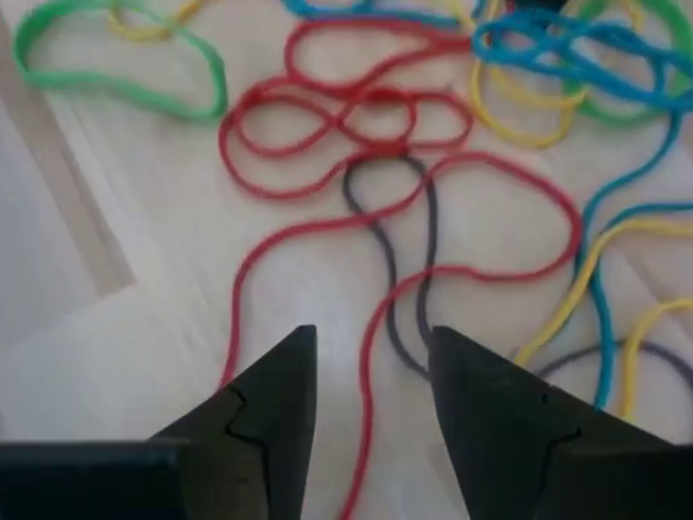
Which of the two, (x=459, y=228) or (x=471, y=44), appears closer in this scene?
(x=459, y=228)

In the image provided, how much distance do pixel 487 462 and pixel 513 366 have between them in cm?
1.7

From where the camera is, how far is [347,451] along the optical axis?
4.72 inches

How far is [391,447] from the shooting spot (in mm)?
121

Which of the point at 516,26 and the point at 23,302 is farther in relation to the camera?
the point at 516,26

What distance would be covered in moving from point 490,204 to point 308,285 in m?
0.063

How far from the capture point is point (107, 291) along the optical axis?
4.98 inches

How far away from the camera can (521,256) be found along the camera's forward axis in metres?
0.143

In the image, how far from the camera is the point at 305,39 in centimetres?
16.1

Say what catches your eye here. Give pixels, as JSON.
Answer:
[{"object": "red band", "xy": [364, 390]}]

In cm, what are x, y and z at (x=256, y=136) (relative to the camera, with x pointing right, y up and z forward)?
(-2.8, 3.9, 14.7)

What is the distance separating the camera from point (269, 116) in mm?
149

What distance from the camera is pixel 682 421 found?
13.2 cm

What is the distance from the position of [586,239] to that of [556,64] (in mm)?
60

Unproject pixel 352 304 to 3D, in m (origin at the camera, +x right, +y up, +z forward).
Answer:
(0.002, -0.012, 0.133)

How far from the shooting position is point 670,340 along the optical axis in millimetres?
139

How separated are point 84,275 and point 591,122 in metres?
0.168

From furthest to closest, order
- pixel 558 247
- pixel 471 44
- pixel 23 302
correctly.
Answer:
pixel 471 44 > pixel 558 247 > pixel 23 302
